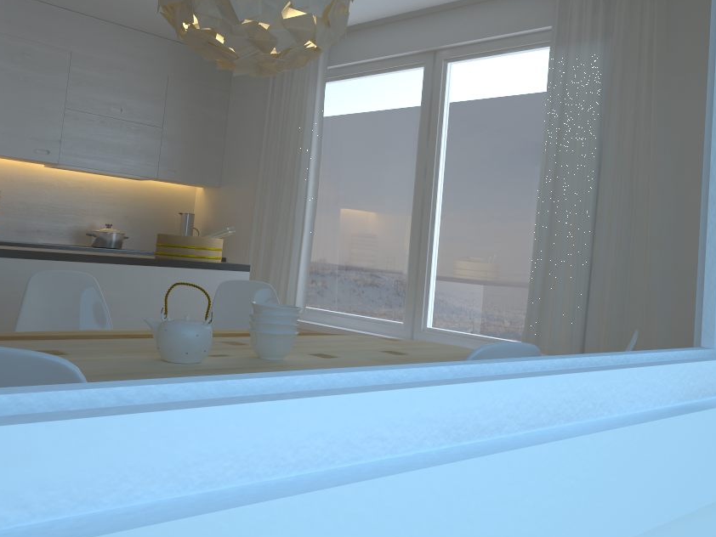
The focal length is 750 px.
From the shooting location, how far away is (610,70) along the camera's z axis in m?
3.83

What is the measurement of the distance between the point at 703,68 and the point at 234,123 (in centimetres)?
402

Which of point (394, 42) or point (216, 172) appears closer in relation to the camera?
point (394, 42)

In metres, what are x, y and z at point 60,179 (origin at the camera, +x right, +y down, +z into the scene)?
(-2.35, -0.71, 6.01)

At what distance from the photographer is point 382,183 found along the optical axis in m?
5.25

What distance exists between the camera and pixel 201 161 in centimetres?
642

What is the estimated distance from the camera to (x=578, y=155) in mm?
3929

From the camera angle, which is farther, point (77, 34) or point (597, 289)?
point (77, 34)

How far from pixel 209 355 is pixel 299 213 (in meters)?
3.45

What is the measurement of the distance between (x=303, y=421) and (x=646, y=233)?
369 centimetres

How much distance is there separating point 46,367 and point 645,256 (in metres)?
3.26

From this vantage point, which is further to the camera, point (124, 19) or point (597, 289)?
point (124, 19)

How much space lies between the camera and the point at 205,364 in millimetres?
2070

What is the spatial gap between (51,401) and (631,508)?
325 millimetres

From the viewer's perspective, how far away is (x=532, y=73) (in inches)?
172

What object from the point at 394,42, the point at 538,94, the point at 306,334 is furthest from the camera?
the point at 394,42

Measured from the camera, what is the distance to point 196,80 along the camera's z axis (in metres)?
6.31

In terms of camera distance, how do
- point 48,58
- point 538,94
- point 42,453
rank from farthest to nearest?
point 48,58, point 538,94, point 42,453

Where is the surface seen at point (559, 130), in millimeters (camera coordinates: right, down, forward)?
(1100, -750, 4015)

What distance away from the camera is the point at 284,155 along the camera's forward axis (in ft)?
18.9

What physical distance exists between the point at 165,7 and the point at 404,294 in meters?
3.09

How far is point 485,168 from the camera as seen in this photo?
15.1 feet

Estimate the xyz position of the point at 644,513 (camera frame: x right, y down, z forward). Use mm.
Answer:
(168, 143, 449)
